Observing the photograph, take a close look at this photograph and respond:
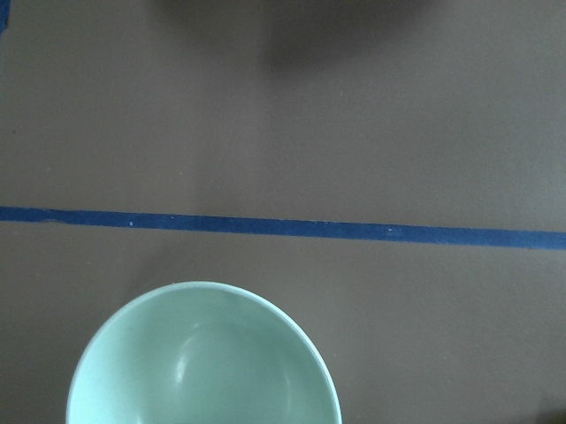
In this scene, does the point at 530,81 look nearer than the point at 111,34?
Yes

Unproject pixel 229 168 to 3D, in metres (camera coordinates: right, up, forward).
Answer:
(-0.035, 0.027, 0.260)

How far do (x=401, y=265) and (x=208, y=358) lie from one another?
129 millimetres

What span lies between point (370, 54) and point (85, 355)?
23.9 centimetres

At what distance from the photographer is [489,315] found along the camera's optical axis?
23.4 cm

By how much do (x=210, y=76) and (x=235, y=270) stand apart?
12.7 cm

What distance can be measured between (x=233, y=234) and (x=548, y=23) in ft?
0.755

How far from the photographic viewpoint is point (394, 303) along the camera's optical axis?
0.790 ft

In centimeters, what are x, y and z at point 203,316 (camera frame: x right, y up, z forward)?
(-4.8, -6.3, 24.2)

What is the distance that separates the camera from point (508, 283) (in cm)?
23.4

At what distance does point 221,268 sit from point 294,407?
0.305 feet

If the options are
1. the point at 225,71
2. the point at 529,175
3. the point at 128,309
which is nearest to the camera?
the point at 128,309

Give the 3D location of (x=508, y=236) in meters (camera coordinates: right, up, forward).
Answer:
(0.130, -0.015, 0.236)

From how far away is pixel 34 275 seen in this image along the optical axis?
0.270 metres

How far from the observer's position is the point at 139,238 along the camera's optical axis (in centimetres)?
26.4

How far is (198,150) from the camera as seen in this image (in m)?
0.264

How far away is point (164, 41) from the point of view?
0.897ft

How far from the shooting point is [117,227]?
0.266 m

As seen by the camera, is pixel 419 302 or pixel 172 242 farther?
pixel 172 242

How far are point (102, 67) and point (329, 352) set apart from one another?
0.239 metres

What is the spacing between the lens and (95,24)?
0.281m

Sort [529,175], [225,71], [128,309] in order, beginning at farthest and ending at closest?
[225,71]
[529,175]
[128,309]
